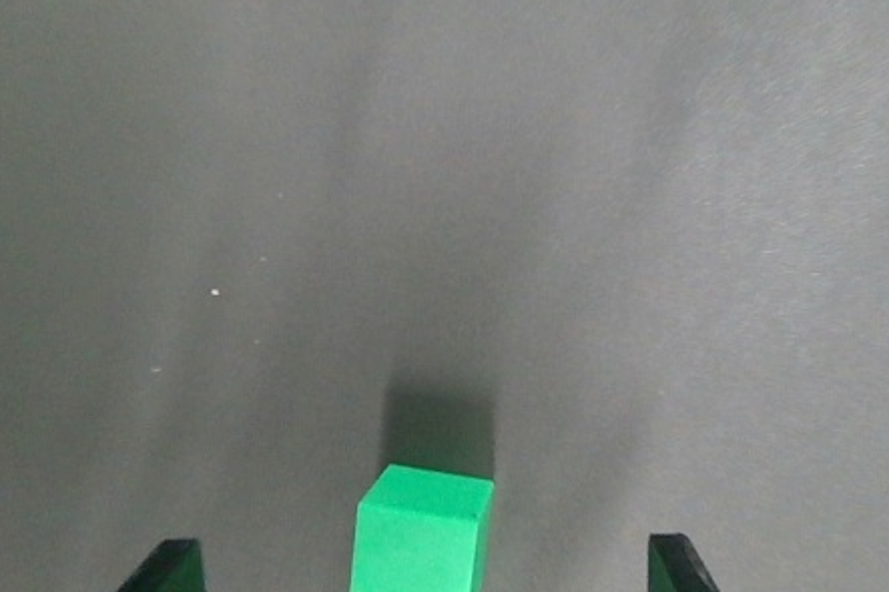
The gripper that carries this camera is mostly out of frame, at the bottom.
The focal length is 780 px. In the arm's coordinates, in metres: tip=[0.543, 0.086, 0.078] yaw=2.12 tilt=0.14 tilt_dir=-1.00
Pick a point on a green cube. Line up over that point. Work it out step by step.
Green cube: pixel (420, 518)
Where the gripper would land: (474, 487)
Gap right in the picture ~ -0.013 m
Gap up in the picture ~ -0.004 m
Picture right, in the arm's axes = (cos(yaw), sin(yaw)) = (cos(2.12), sin(2.12)) = (-0.522, 0.853)
Picture up, in the arm's axes = (-sin(yaw), cos(yaw)) = (-0.853, -0.522)
Move = gap right * picture right + gap up * picture up = -0.013 * (-0.522, 0.853) + (-0.004) * (-0.853, -0.522) = (0.010, -0.009) m
New position = tip + move = (0.543, 0.086) + (0.010, -0.009) = (0.553, 0.077) m
Distance to move = sqrt(0.010**2 + (-0.009)**2) = 0.013 m
Lined up already (within 0.02 m)? 0.013 < 0.02, so yes
